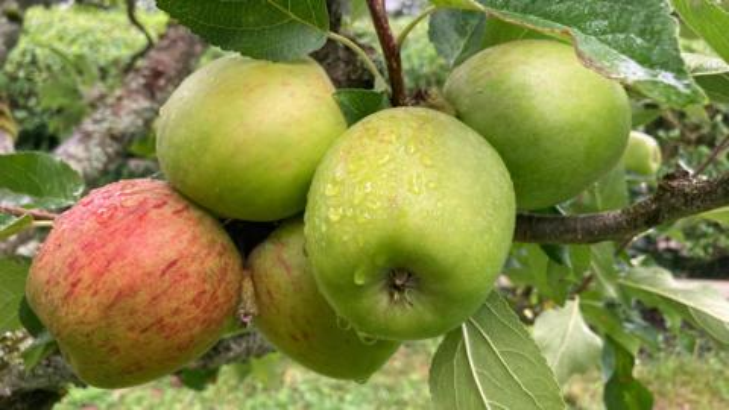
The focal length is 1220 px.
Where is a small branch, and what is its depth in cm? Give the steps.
Pixel: (362, 56)
Edges: (330, 32), (391, 90)
Size in pixels = sqrt((391 - 330)**2 + (90 - 32)**2) = 84 px
Actual size ~ 3.1 cm
Depth = focal length * actual size / size in pixels = 1220 * 3.1 / 84 = 45.0 cm
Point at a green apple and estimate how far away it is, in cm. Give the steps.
Pixel: (409, 223)
Edges: (388, 336), (430, 111)
Size in pixels = sqrt((430 - 388)**2 + (336 - 111)**2) = 229 px
Actual size ~ 7.2 cm
Depth = focal length * actual size / size in pixels = 1220 * 7.2 / 229 = 38.4 cm
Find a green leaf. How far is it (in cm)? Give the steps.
Pixel: (567, 342)
Edges: (552, 310), (582, 372)
Size in pixels = sqrt((582 - 552)**2 + (372 - 310)**2) = 69 px
Actual size ~ 3.8 cm
Depth = focal length * actual size / size in pixels = 1220 * 3.8 / 69 = 67.2 cm
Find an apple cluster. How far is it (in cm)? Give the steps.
Pixel: (328, 204)
Edges: (32, 304), (629, 113)
Size in pixels = sqrt((629 - 32)**2 + (304 - 113)**2) = 627 px
Actual size ~ 21.5 cm
Depth = focal length * actual size / size in pixels = 1220 * 21.5 / 627 = 41.8 cm
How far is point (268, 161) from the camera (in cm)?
41.7
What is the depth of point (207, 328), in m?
0.43
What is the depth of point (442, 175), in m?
0.39
